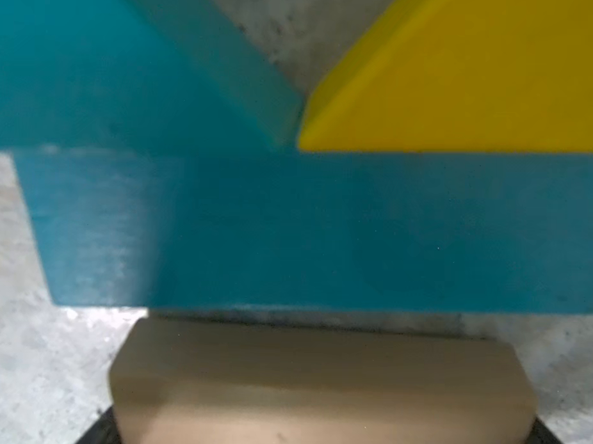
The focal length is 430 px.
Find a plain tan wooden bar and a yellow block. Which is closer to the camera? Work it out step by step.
Plain tan wooden bar: at (234, 399), depth: about 7.3 cm
Yellow block: at (554, 39), depth: about 4.7 cm
Comparison: 4.7 < 7.3
Answer: yellow block
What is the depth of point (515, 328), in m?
0.088
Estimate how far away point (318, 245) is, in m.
0.063
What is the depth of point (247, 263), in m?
0.065
